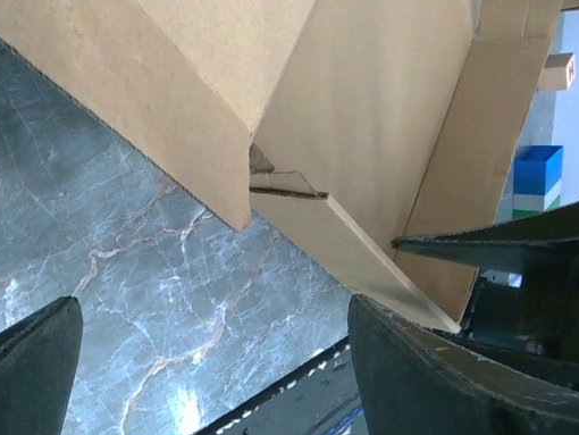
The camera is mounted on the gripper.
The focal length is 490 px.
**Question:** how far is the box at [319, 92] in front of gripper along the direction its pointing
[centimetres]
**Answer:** Approx. 17.1 cm.

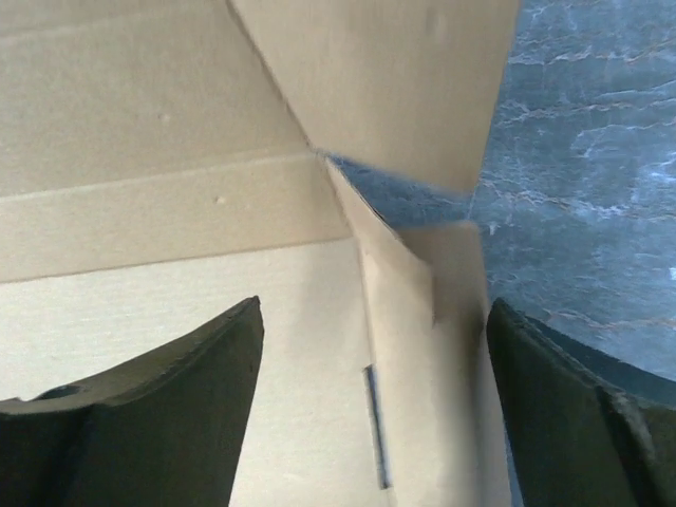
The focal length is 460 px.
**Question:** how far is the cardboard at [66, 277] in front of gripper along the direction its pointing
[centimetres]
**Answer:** Approx. 5.8 cm.

